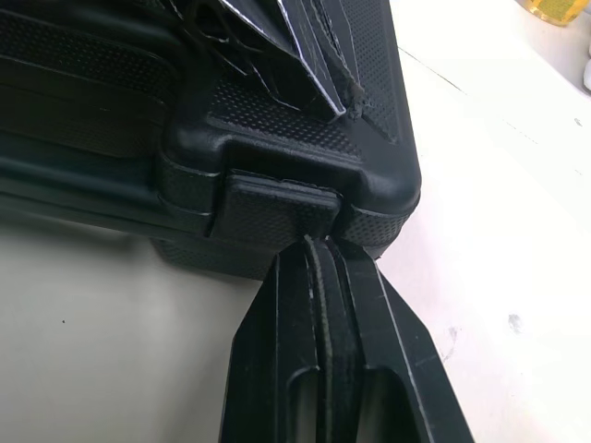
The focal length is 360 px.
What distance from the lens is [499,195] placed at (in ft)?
0.64

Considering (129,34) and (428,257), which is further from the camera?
(428,257)

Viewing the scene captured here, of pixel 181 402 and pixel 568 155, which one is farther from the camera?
pixel 568 155

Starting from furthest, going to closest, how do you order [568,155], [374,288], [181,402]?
[568,155] > [181,402] > [374,288]

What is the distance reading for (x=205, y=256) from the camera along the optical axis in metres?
0.10

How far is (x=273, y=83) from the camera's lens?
81 mm

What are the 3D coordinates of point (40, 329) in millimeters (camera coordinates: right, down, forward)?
(-67, 27, 93)

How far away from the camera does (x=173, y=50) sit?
0.253ft

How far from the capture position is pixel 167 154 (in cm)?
7.1

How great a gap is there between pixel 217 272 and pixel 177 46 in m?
0.06

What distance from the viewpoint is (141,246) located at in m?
0.11

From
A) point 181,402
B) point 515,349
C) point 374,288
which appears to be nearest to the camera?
point 374,288

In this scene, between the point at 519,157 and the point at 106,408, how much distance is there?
24.9 centimetres

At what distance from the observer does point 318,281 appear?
0.07m

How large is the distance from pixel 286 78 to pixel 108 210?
5.1 cm

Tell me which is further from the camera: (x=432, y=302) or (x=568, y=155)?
(x=568, y=155)

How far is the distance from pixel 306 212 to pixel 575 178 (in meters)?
0.23

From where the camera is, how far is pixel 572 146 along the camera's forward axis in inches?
10.02

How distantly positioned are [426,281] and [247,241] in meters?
0.09

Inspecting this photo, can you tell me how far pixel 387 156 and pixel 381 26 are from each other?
5.9 centimetres

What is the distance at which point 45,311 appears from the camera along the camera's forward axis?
96mm

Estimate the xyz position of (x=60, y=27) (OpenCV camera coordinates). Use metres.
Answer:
(-0.050, -0.042, 0.076)

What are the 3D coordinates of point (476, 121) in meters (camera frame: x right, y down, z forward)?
(0.119, -0.069, 0.237)
